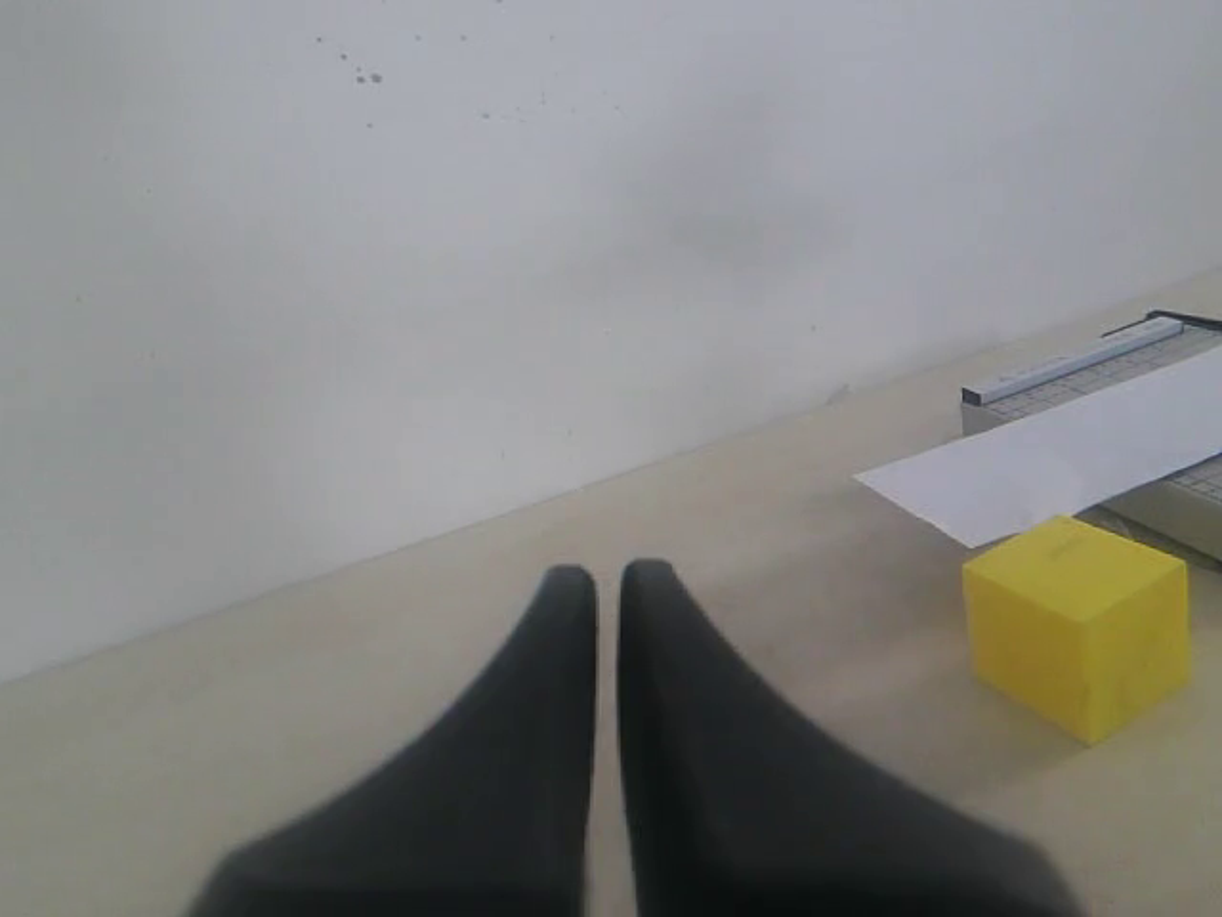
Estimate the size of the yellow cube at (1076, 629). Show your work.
Actual size ≈ 9.1 cm
Opposite edges: (1076, 520), (1076, 738)
Size in pixels = 738 − 520 = 218 px
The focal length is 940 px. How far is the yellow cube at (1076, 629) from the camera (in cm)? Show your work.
Depth = focal length × actual size ÷ size in pixels = 940 × 9.1 ÷ 218 = 39.2 cm
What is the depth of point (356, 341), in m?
0.637
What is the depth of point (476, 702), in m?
0.081
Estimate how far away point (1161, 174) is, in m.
0.784
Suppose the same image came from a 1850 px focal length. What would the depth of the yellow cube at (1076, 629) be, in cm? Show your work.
Depth = focal length × actual size ÷ size in pixels = 1850 × 9.1 ÷ 218 = 77.2 cm
